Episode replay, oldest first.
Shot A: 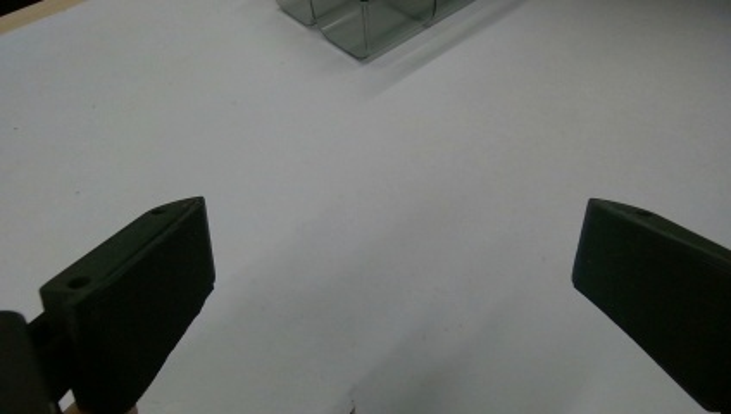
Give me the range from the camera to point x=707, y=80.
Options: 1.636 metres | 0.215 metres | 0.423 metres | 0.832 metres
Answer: 0.215 metres
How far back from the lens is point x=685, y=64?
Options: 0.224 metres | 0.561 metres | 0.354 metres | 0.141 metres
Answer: 0.224 metres
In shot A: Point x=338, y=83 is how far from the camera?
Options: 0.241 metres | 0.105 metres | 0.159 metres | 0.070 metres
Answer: 0.241 metres
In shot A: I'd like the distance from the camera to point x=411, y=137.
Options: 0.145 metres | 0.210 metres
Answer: 0.210 metres
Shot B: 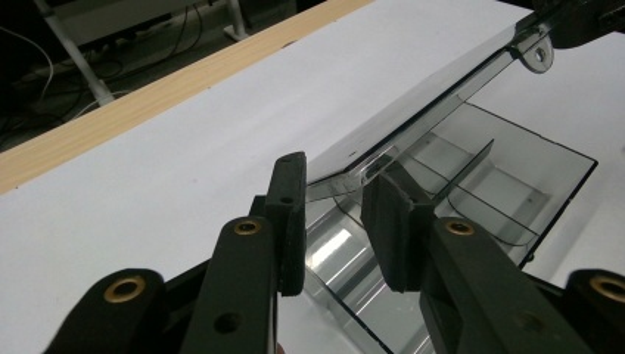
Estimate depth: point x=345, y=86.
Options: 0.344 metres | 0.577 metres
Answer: 0.344 metres
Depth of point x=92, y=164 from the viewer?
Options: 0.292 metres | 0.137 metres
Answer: 0.292 metres
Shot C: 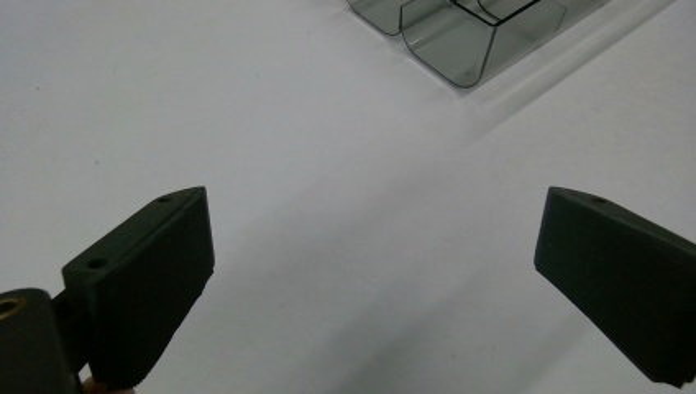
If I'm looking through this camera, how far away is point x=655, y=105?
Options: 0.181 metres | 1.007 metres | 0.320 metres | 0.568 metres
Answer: 0.181 metres
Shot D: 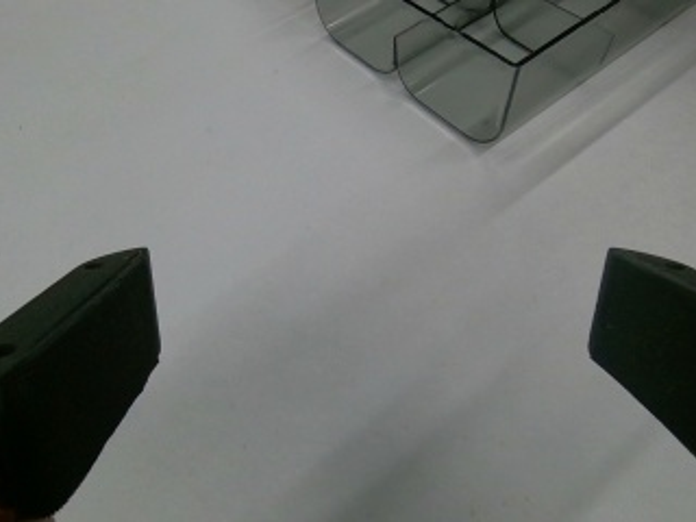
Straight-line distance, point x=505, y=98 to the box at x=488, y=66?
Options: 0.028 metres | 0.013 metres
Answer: 0.013 metres
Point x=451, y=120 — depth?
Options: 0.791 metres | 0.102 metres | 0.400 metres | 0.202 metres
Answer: 0.202 metres
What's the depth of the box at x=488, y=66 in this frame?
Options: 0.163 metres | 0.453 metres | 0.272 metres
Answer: 0.163 metres
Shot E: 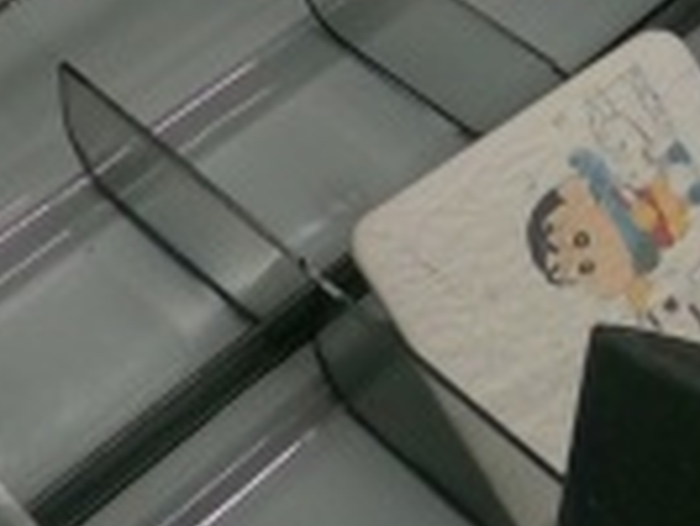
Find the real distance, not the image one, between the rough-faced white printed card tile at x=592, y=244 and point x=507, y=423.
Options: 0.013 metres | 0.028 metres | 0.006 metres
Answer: 0.028 metres
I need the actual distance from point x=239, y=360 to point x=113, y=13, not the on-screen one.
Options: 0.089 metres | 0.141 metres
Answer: 0.089 metres
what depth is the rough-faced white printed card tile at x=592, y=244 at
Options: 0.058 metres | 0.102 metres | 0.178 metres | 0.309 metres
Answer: 0.178 metres
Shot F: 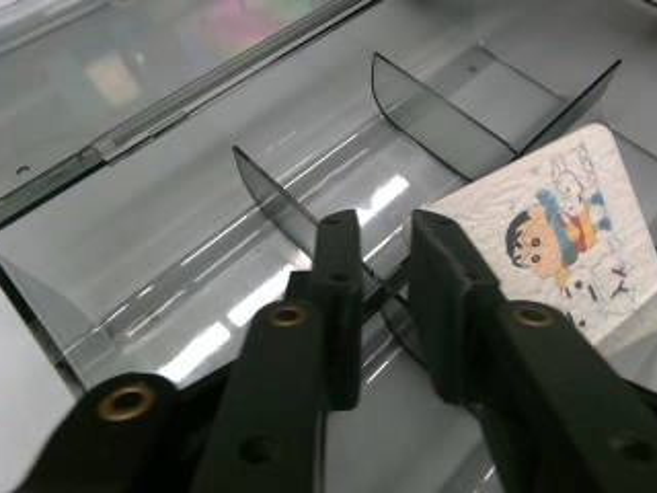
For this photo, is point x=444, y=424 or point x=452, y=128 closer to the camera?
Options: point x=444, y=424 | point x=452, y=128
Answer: point x=444, y=424
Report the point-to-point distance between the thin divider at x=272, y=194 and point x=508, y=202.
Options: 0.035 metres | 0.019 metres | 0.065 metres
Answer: 0.065 metres
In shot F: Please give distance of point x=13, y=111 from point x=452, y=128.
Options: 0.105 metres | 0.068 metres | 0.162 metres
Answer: 0.162 metres
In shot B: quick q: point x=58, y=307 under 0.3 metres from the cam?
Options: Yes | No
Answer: Yes
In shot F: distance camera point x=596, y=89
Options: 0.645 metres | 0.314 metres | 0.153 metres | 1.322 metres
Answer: 0.153 metres
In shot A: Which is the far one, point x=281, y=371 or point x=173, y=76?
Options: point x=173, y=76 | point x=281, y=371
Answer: point x=173, y=76
